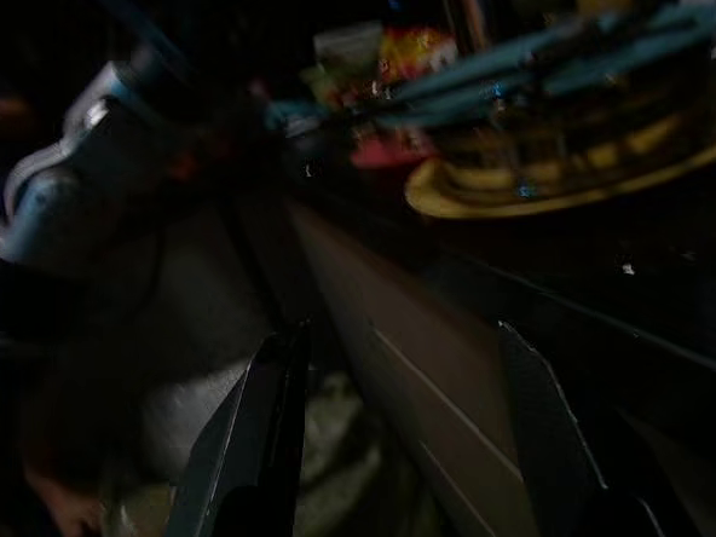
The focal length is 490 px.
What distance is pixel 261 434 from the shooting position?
0.244 ft

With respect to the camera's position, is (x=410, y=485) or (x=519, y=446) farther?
(x=410, y=485)

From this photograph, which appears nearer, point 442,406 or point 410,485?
point 442,406

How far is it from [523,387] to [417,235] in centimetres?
22.7

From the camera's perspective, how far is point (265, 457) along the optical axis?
71 millimetres

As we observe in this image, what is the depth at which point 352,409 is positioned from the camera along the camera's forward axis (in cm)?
89.6

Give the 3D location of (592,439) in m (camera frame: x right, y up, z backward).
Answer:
(0.035, -0.025, -0.072)

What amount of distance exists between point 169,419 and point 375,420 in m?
0.399

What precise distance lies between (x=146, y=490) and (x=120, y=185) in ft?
2.544

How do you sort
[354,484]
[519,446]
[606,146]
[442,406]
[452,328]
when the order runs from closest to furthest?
1. [519,446]
2. [606,146]
3. [452,328]
4. [442,406]
5. [354,484]

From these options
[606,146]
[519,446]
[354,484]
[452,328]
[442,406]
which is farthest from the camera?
[354,484]

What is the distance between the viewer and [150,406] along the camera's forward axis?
3.209 feet

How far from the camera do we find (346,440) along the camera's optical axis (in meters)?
0.864

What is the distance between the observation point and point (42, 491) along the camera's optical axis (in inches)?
34.77

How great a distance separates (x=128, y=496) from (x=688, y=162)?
3.168ft

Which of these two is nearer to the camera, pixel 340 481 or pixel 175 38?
pixel 175 38

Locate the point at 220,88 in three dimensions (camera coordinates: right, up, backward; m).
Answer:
(-0.072, 0.094, -0.257)

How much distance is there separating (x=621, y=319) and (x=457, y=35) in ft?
2.198

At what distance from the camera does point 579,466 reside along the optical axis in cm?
7.1

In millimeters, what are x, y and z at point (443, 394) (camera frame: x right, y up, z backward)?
(94, -138, -538)

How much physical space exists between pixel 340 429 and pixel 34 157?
0.706 m

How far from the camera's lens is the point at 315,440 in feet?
2.813

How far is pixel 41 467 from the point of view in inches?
35.70
